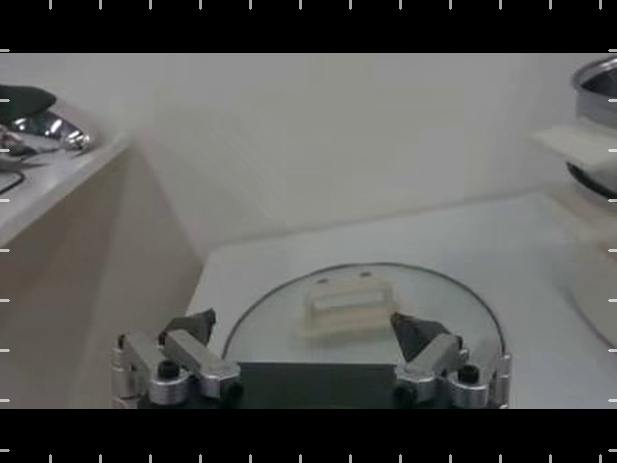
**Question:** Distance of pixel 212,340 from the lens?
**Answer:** 0.518 m

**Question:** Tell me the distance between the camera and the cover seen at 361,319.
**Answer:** 0.453 m

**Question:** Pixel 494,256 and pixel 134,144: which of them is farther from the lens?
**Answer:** pixel 134,144

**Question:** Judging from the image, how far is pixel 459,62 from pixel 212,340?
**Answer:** 0.479 m

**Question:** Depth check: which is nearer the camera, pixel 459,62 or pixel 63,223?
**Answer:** pixel 459,62

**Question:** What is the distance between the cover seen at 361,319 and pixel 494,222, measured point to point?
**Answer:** 0.281 m

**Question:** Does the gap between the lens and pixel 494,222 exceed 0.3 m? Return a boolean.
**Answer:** true

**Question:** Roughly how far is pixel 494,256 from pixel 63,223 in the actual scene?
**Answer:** 0.641 m

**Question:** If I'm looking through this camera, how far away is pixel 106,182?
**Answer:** 0.686 m

